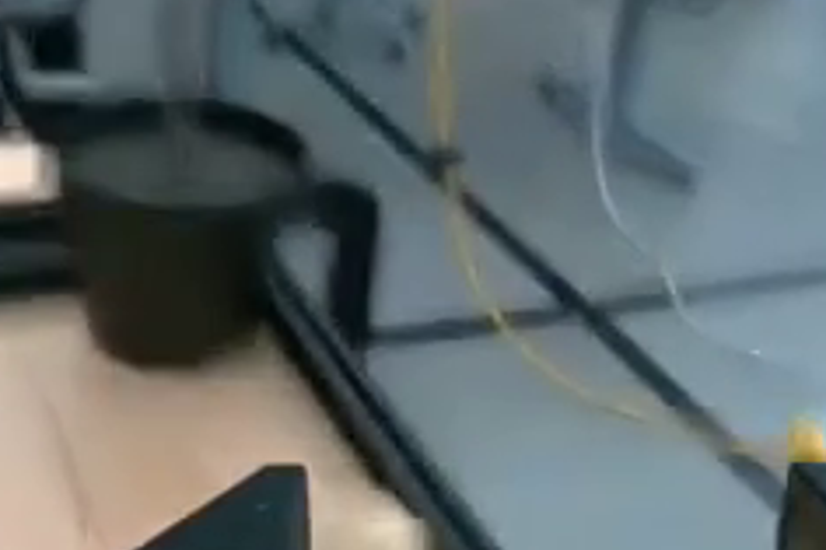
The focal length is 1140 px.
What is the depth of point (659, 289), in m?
2.526
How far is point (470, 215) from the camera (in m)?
2.710
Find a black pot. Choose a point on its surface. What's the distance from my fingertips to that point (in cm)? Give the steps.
Where the fingertips would meet: pixel (540, 508), depth ≈ 10.9 cm
Black pot: pixel (180, 197), depth ≈ 47.8 cm
Ahead = object depth - fingertip depth = 47.8 - 10.9 = 36.9 cm
Right of the fingertips ≈ -11.6 cm
Down from the fingertips ≈ -6.8 cm
Distance = √(ahead² + right² + down²) = √(36.9² + (-11.6)² + (-6.8)²) = 39.3 cm
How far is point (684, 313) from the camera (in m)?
2.446
